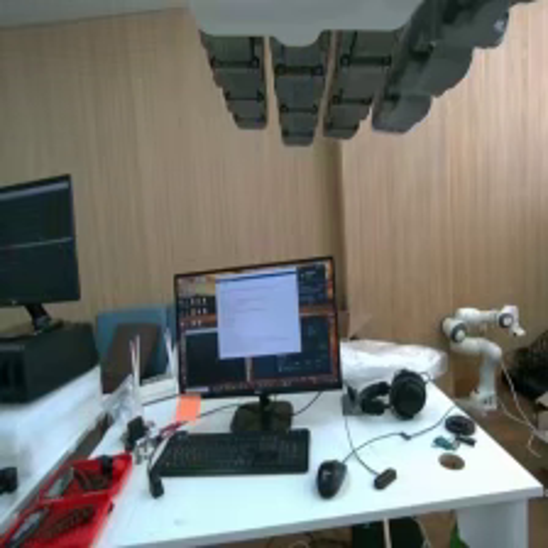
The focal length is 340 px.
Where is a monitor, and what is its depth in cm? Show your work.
Pixel: (262, 331)
Edge pixels: (180, 351), (338, 340)
Span in the image = sqrt((338 - 180)^2 + (351 - 340)^2) = 158 px
Physical span: about 52.8 cm
Depth = focal length * physical span / span in the image = 340 * 52.8 / 158 = 113.6 cm
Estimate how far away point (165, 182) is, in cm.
280.6
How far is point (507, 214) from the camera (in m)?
2.71
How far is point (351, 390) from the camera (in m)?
1.17
